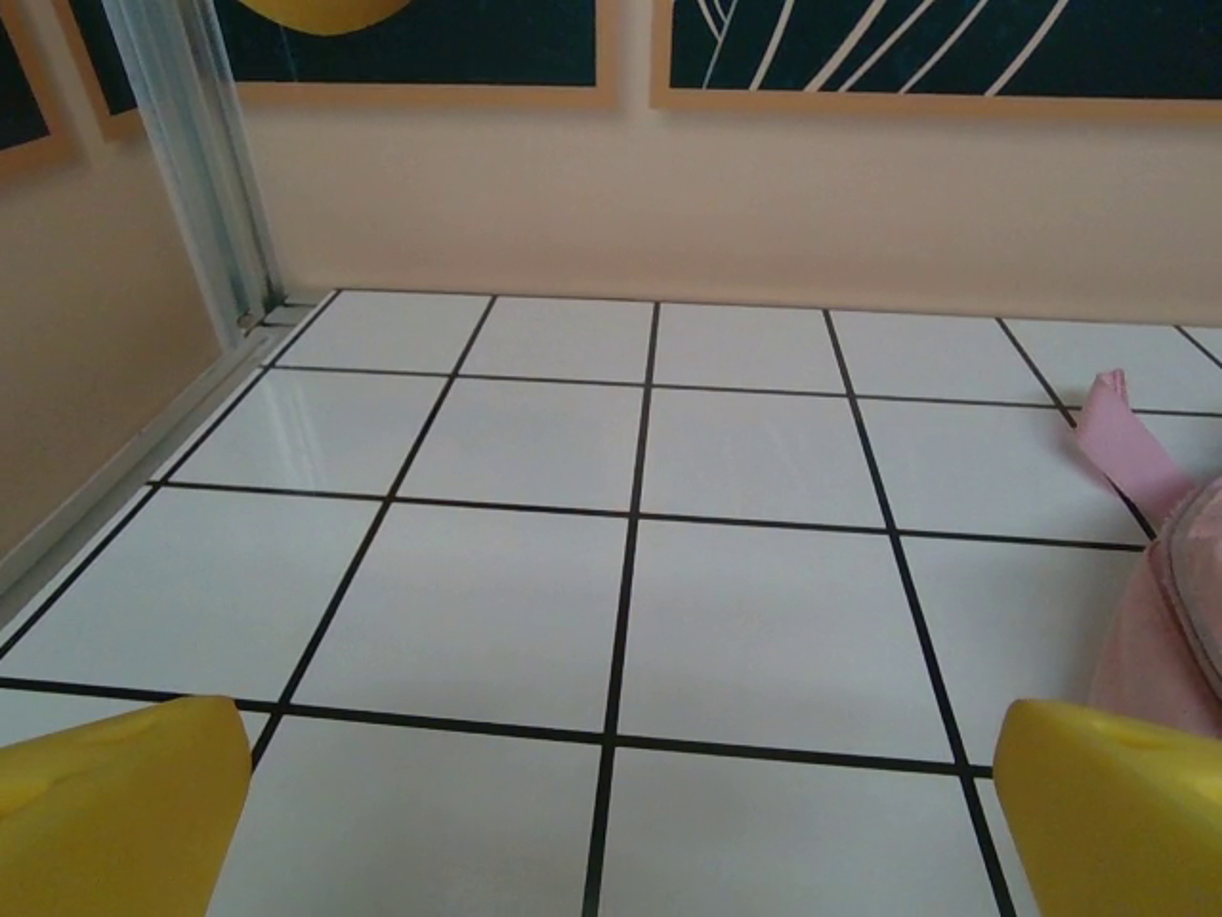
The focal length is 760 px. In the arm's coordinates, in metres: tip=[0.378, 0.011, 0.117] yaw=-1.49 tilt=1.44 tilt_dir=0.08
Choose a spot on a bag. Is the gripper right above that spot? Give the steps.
Bag: at (1159, 663)
Going straight down, the gripper lands: below the picture
Offset right in the picture ≈ 0.140 m
Offset up in the picture ≈ 0.072 m
Picture right, in the arm's axes = (cos(yaw), sin(yaw)) = (cos(-1.49), sin(-1.49)) = (0.081, -0.997)
Picture up, in the arm's axes = (-sin(yaw), cos(yaw)) = (0.997, 0.081)
Move = offset right × picture right + offset up × picture up = 0.140 × (0.081, -0.997) + 0.072 × (0.997, 0.081) = (0.083, -0.134) m
Target = tip + move = (0.378, 0.011) + (0.083, -0.134) = (0.461, -0.123) m
Length of the move = √(0.083² + (-0.134)²) = 0.158 m
Lined up (within 0.02 m)? 0.158 ≥ 0.02, so no
